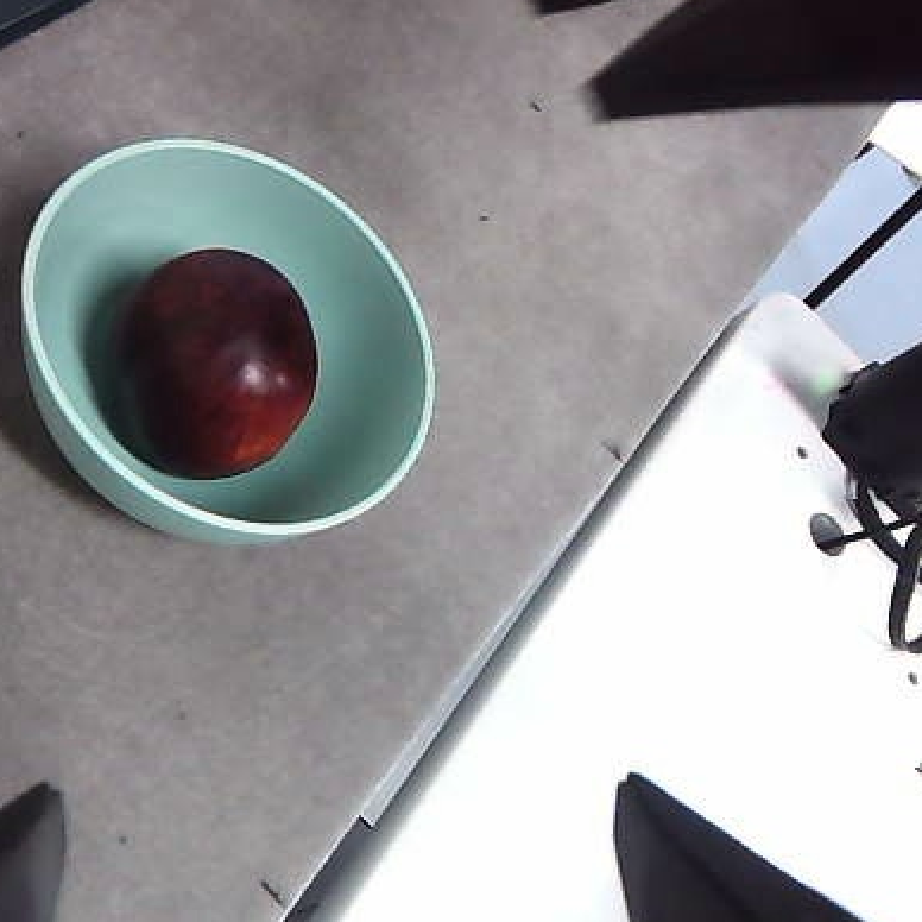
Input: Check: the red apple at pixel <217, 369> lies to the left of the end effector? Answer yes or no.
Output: yes
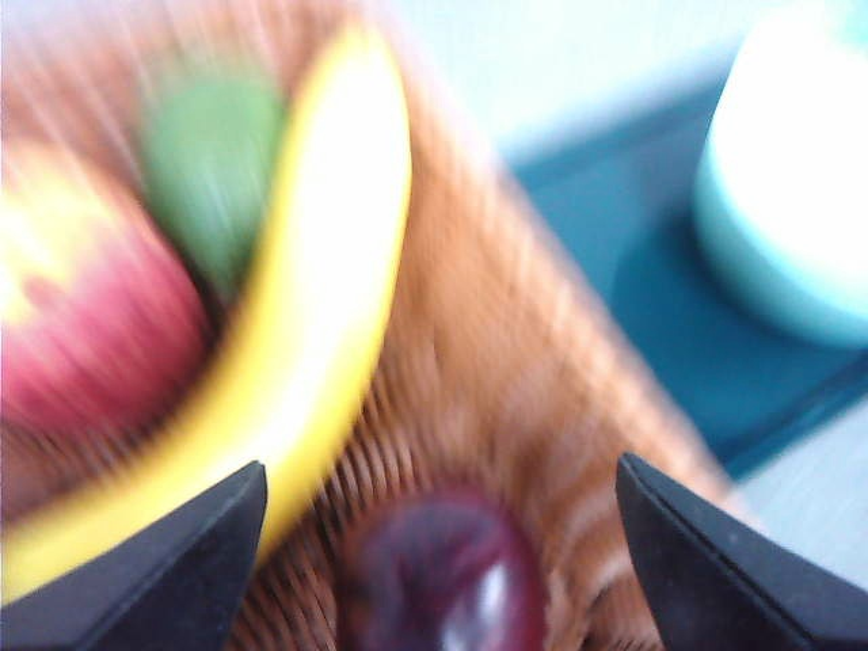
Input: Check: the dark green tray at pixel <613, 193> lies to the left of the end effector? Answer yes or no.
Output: no
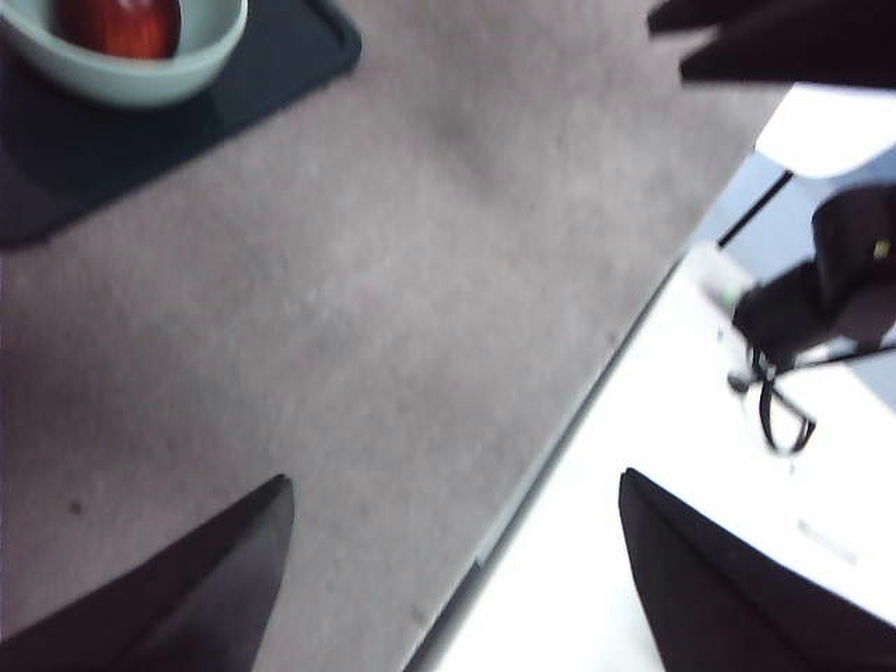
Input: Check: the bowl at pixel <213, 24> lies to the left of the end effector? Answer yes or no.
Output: yes
